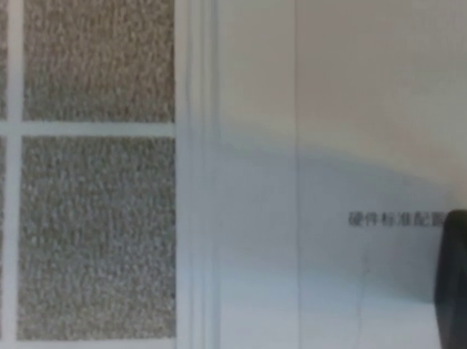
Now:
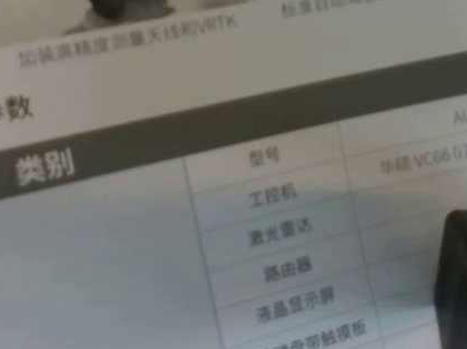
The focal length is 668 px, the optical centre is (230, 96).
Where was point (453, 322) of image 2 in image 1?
on the gripper
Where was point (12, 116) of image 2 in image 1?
out of view
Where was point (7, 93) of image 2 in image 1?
out of view
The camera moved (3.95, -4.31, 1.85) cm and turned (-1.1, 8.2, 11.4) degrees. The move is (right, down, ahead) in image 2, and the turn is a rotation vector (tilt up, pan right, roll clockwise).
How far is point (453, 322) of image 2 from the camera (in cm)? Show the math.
Match in image 1: it moves with the camera, so can't triangulate
Depth ~ 10.3 cm
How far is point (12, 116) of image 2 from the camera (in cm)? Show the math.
Match in image 1: out of view, so can't triangulate
Depth ~ 10.8 cm
